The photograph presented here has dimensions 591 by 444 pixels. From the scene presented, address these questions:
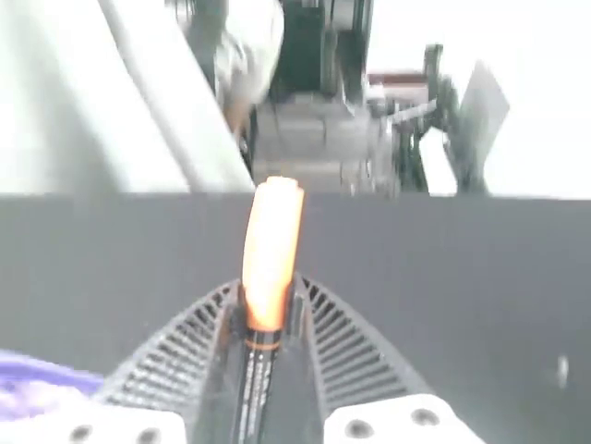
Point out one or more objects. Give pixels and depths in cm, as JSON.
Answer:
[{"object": "orange-capped pen", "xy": [270, 254], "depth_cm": 12.4}]

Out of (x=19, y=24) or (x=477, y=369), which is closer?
(x=477, y=369)

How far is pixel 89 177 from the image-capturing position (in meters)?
0.471

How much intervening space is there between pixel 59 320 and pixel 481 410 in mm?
326

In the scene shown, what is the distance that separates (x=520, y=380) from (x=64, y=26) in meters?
0.526

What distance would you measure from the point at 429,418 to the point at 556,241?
0.338 metres

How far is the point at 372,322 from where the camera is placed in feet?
1.063

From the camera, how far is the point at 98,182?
472 mm

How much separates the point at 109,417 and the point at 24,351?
12.46 inches

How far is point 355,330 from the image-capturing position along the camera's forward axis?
105 mm

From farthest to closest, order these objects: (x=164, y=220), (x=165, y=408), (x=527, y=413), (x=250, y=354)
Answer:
(x=164, y=220)
(x=527, y=413)
(x=250, y=354)
(x=165, y=408)

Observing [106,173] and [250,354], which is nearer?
[250,354]

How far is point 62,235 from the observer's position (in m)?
0.387

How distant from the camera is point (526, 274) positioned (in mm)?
337

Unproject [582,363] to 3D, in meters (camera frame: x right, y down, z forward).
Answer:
(0.209, 0.102, 0.297)

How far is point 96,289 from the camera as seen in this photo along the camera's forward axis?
35.4cm

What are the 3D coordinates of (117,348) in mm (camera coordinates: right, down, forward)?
(-134, 100, 326)

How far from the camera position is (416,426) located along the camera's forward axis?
0.074 meters
